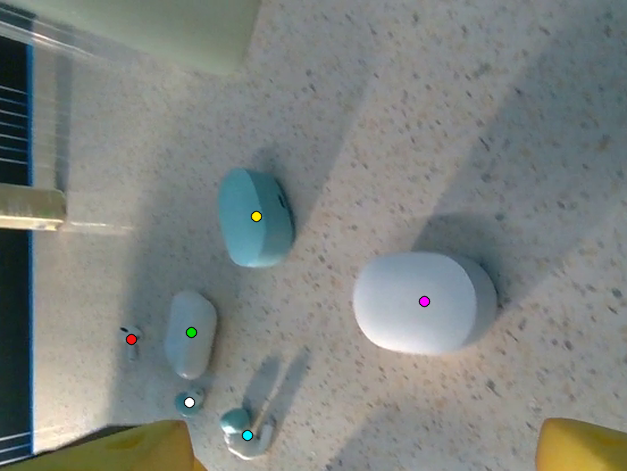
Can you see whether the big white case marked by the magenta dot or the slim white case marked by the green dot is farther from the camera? The slim white case.
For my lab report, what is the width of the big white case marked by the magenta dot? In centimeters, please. 4.0 cm.
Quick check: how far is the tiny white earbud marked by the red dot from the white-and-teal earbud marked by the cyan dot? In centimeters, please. 18.3 cm.
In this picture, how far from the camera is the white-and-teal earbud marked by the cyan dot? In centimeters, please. 27.4 cm.
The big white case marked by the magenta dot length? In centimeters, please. 6.1 cm.
